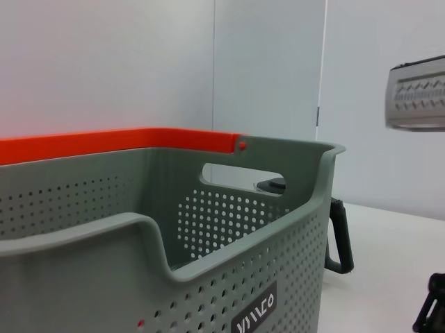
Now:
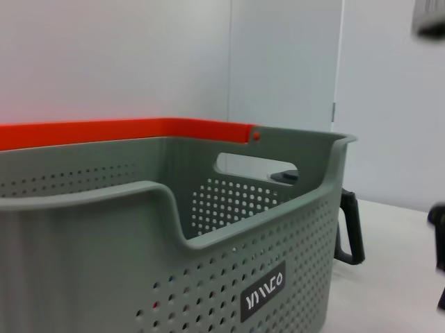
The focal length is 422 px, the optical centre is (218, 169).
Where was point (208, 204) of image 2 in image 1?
[194, 216]
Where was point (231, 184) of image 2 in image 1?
[217, 195]
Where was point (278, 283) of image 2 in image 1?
[269, 305]
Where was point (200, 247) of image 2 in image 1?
[188, 278]
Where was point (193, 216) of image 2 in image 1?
[179, 229]
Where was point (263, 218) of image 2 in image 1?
[252, 241]
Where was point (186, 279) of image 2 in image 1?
[173, 312]
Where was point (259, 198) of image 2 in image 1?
[246, 209]
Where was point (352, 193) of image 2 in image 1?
[340, 201]
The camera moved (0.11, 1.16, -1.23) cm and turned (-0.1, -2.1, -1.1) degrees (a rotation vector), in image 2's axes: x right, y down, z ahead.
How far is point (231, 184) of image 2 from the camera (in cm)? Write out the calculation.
Match in image 1: (217, 195)
Lens distortion: small
With the camera's turn undone = (217, 195) rotated by (0.1, 2.1, 1.1) degrees = (232, 194)
Disparity in y = 194 - 184 = 10 px
Pixels from centre = 194 - 169 = 25 px
Depth = (focal length * move down - pixels from centre * move ahead) / disparity = (422 * 1.16 - 25 * (-1.23)) / 10 = (489.52 - (-30.75)) / 10 = 520.27 / 10 = 52.0 cm
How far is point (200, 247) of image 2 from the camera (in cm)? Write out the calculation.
Match in image 1: (188, 278)
Lens distortion: small
With the camera's turn undone = (188, 278) rotated by (0.1, 2.1, 1.1) degrees = (201, 277)
Disparity in y = 277 - 247 = 30 px
Pixels from centre = 277 - 169 = 108 px
Depth = (focal length * move down - pixels from centre * move ahead) / disparity = (422 * 1.16 - 108 * (-1.23)) / 30 = (489.52 - (-132.84)) / 30 = 622.36 / 30 = 20.7 cm
